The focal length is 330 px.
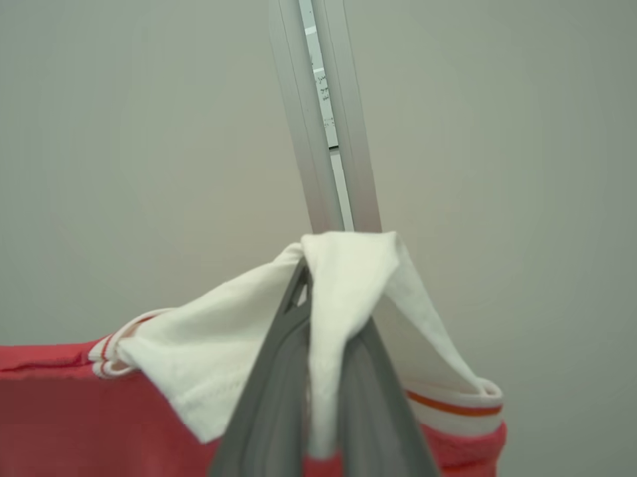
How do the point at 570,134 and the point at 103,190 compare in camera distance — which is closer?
the point at 570,134

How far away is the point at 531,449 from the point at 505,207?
1.013 feet

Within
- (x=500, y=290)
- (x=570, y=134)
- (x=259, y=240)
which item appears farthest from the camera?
(x=259, y=240)

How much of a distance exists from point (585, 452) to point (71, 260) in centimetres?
75.0

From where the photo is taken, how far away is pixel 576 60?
0.310 m

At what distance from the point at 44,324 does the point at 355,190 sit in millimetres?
564

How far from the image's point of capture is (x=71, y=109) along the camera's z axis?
0.432 metres

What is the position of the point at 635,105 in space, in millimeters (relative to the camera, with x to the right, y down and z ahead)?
(306, -129, 307)

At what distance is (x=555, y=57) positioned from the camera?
314mm

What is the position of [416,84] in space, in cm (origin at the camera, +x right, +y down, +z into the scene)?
(10.4, -16.4, 34.7)

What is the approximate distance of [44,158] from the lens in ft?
1.501

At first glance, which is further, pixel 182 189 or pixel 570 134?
pixel 182 189

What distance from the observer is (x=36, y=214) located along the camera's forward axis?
48.3 centimetres

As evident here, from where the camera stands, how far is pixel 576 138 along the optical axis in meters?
0.324

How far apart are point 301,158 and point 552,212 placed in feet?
0.909

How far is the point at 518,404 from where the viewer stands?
1.292ft

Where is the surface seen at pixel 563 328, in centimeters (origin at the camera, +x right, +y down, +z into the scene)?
(27.2, 10.1, 36.3)

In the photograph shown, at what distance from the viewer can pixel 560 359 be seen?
37.0 cm

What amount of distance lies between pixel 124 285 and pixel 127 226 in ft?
0.301

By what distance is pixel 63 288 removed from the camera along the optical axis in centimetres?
50.3

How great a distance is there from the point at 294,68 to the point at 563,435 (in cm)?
54.0

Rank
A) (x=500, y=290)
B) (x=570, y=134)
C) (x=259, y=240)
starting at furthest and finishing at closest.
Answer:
(x=259, y=240) > (x=500, y=290) > (x=570, y=134)
